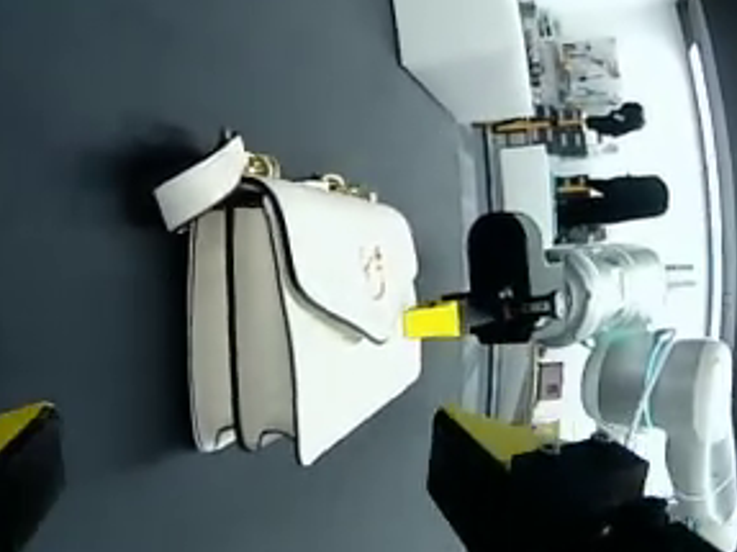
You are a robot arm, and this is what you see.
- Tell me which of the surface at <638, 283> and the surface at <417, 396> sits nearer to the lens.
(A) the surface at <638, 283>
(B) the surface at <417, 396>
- A
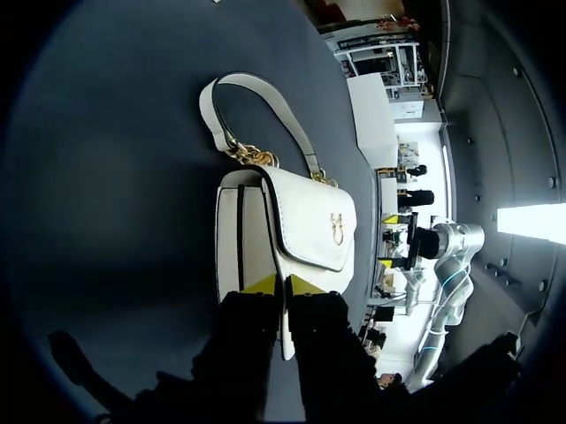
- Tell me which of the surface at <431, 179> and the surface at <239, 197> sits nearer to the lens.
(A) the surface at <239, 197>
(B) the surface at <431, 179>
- A
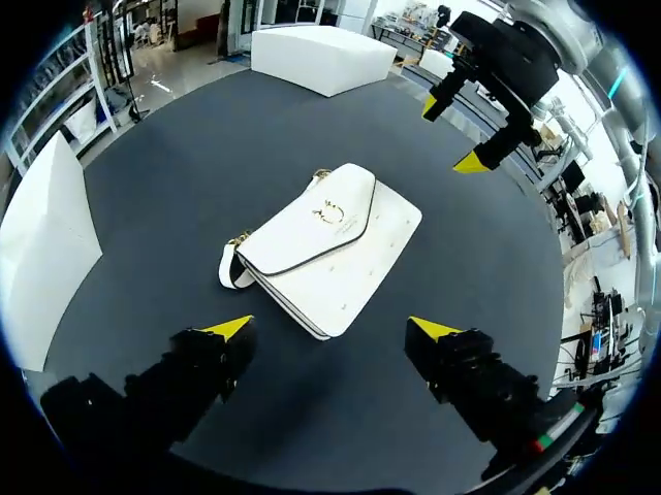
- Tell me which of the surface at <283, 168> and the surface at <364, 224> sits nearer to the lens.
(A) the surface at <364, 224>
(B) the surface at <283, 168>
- A
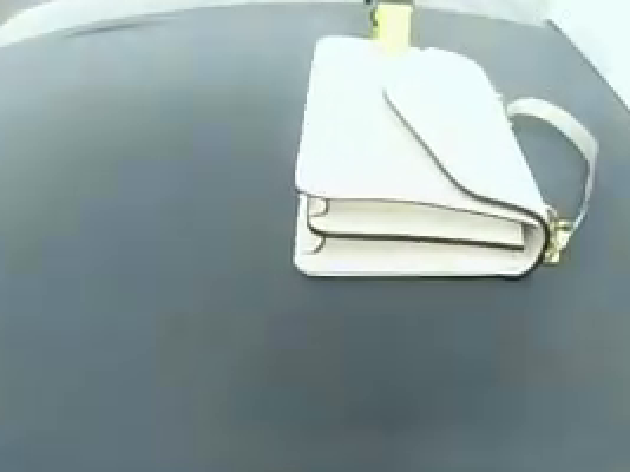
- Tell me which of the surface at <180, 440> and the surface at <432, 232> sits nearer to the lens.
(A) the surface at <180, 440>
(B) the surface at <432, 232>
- A
